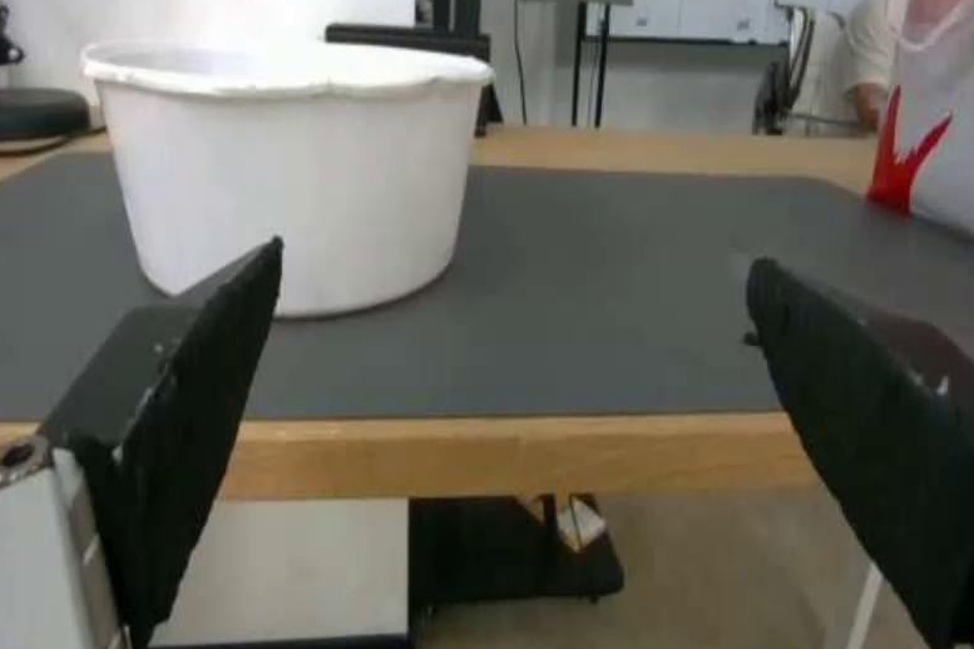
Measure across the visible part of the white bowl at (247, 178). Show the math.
True size ≈ 18.1 cm
Edge pixels: (119, 178), (465, 178)
Apparent size = 465 - 119 = 346 px
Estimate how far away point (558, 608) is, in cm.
125.5
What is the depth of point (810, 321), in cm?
10.8
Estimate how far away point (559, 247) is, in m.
0.439
